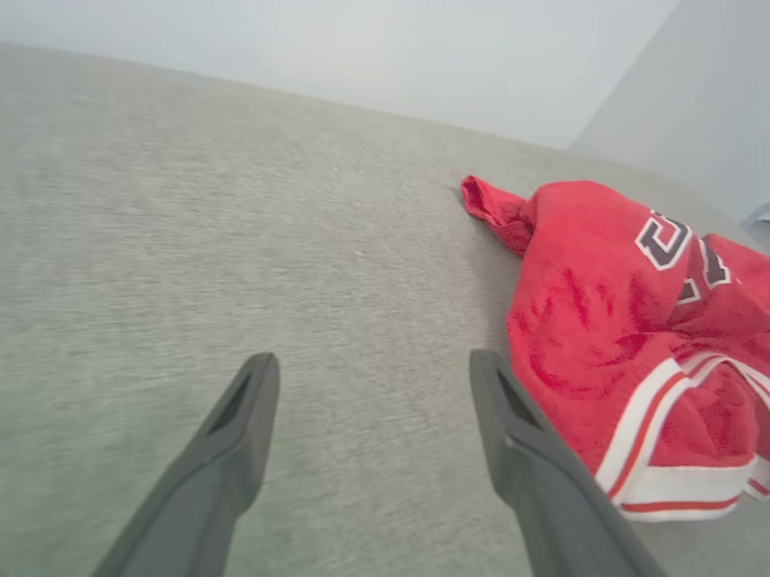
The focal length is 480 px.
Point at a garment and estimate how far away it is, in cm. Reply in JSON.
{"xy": [680, 434], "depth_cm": 17.9}
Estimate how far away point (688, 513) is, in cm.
17.6
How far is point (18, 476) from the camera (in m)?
0.116
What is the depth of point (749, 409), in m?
0.186
